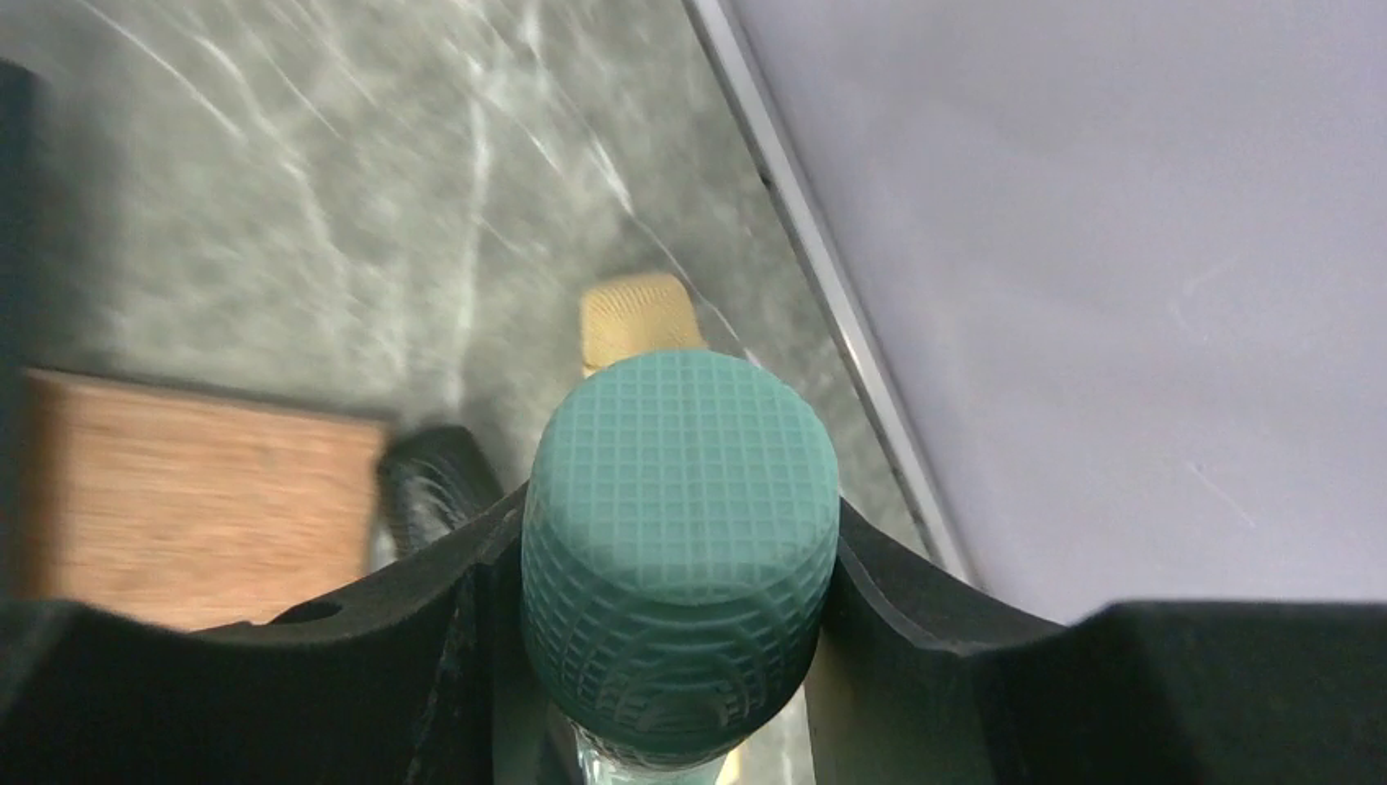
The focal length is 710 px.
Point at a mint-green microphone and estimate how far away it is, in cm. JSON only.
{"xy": [681, 502], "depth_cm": 7.7}
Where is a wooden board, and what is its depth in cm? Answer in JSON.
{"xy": [200, 497], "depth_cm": 25.0}
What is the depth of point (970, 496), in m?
0.377
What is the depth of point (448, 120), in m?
0.267
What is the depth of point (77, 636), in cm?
3.6
